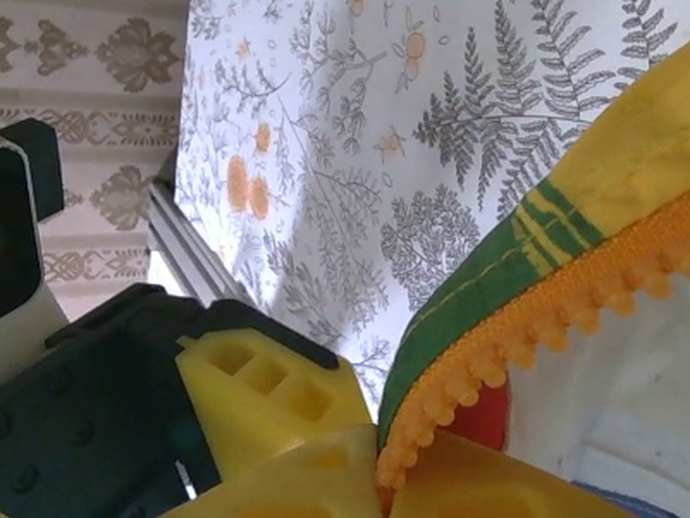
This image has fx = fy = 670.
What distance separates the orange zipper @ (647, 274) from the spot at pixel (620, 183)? Somewhere around 1.0 cm.
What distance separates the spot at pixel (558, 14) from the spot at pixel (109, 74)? Somewhere around 49.9 cm.
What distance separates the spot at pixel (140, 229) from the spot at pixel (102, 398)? Somewhere around 54.0 cm.
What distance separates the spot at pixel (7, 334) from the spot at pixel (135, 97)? Somewhere around 51.0 cm.
